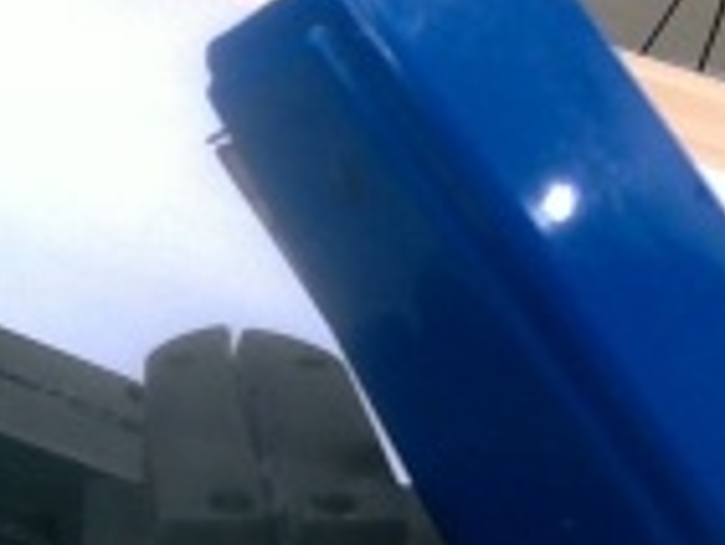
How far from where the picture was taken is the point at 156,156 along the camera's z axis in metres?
0.248

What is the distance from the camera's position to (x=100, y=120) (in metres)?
0.258

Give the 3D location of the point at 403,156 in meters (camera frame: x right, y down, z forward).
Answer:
(0.002, -0.007, 0.075)

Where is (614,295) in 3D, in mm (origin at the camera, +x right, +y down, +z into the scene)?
(15, 2, 75)

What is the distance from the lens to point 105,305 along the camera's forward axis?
0.670 ft

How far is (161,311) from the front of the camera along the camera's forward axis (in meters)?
0.206

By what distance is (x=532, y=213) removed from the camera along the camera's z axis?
0.245 feet

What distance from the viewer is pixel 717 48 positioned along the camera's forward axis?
136.1 cm

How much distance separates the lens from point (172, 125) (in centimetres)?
26.0

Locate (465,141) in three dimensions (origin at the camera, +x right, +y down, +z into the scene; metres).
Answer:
(0.006, -0.008, 0.074)

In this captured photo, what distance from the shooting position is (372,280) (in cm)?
7.8

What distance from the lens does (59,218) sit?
0.225 metres
